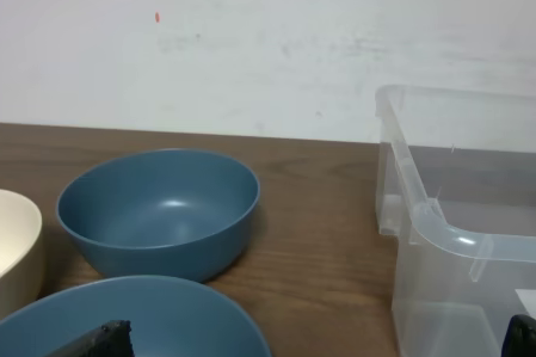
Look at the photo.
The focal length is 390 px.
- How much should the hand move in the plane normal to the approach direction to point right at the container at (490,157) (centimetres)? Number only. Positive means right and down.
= (20.4, 7.6)
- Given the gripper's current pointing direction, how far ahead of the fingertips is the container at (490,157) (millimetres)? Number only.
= 348
